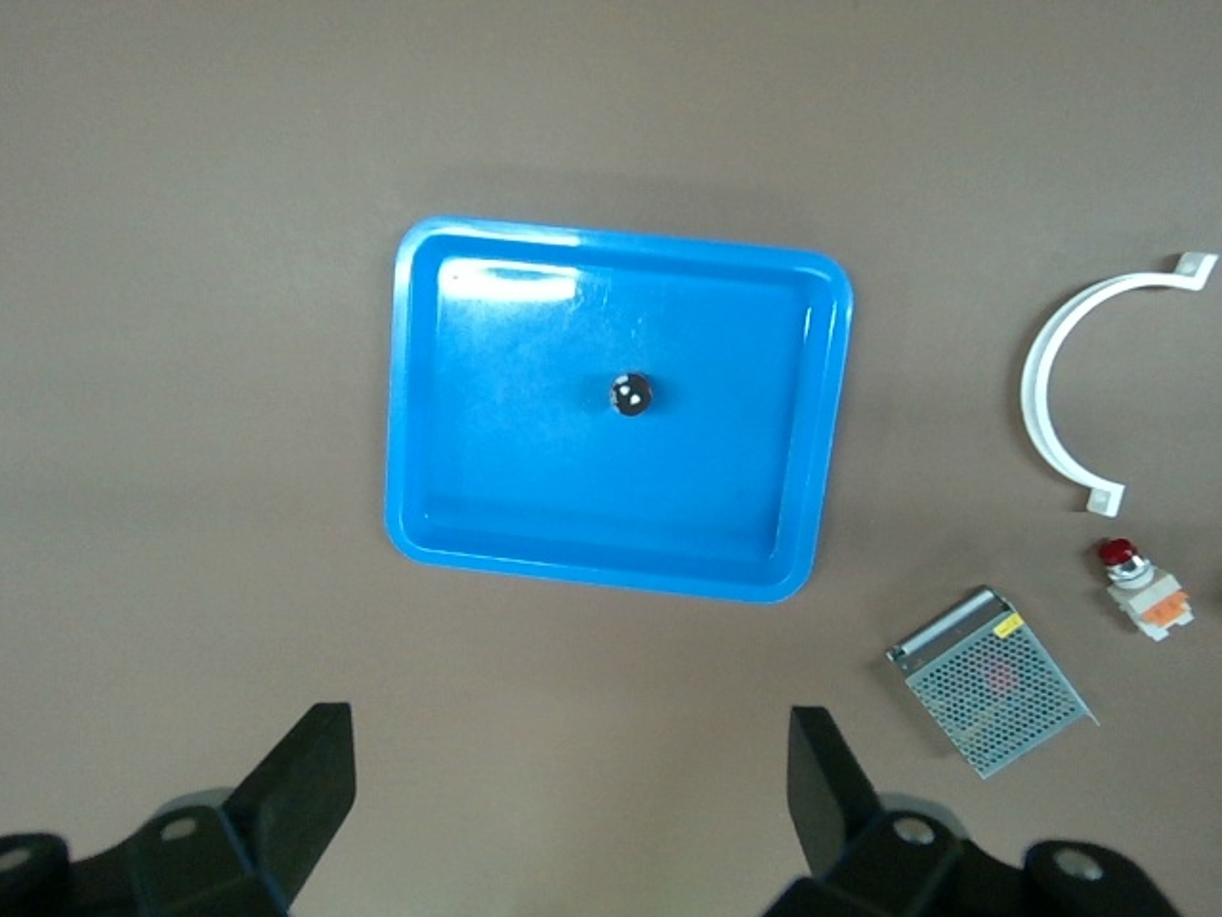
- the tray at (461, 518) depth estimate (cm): 60.3
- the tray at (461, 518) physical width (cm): 33.6
